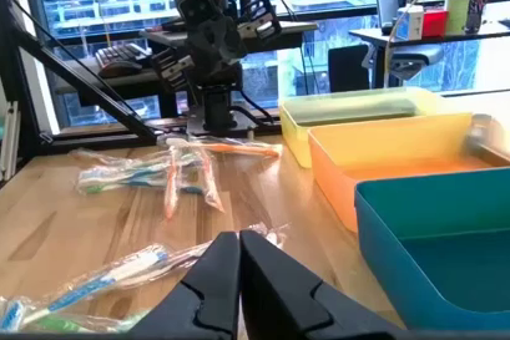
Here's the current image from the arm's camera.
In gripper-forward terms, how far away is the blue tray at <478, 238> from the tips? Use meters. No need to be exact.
0.26 m.
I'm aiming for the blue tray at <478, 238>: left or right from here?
Right.
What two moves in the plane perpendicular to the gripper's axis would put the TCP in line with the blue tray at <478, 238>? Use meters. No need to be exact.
Right: 0.26 m, then down: 0.14 m.
